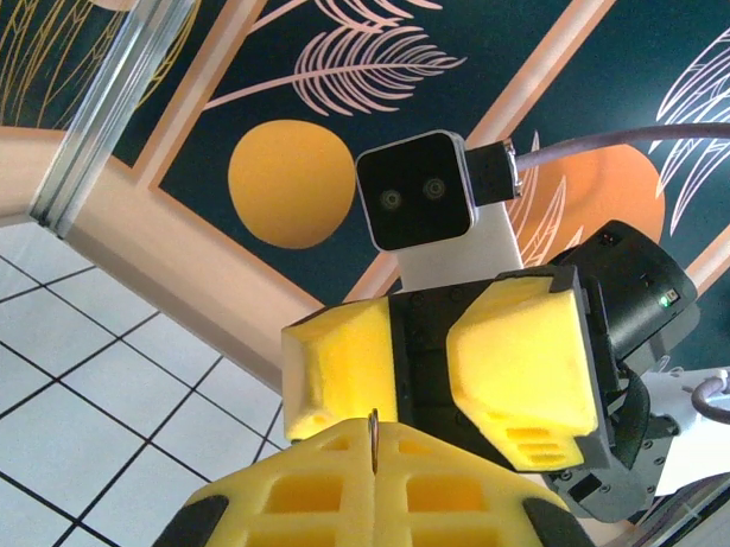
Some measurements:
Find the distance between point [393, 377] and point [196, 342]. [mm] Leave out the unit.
505
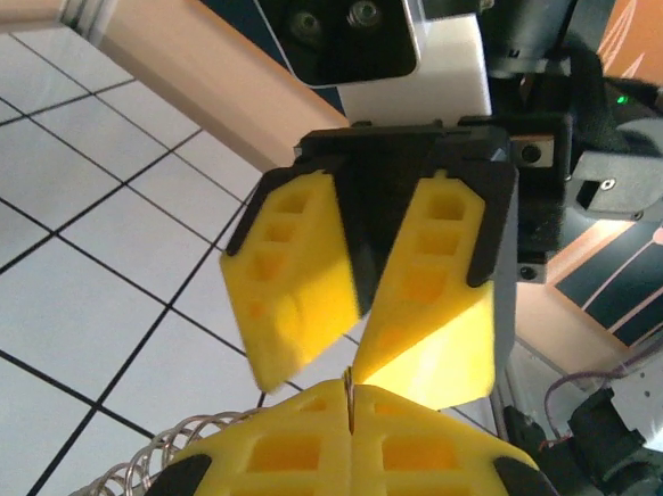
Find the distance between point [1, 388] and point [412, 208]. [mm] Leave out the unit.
259
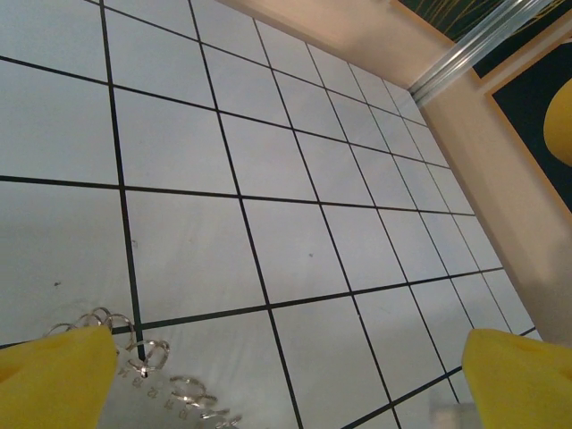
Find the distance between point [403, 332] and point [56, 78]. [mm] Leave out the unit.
380
